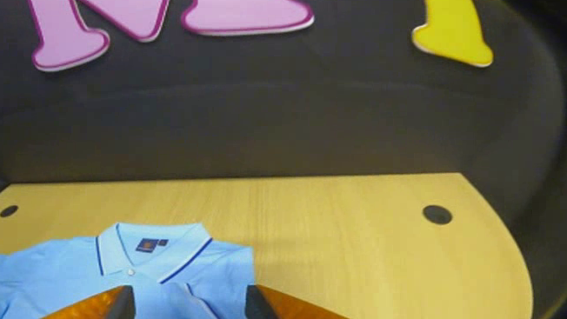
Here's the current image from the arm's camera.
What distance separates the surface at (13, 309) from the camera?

Approximately 13.8 cm

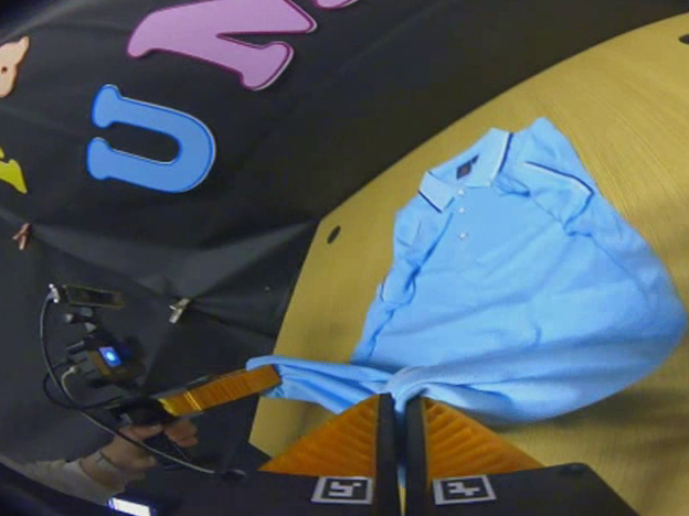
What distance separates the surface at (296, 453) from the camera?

Approximately 8.8 cm

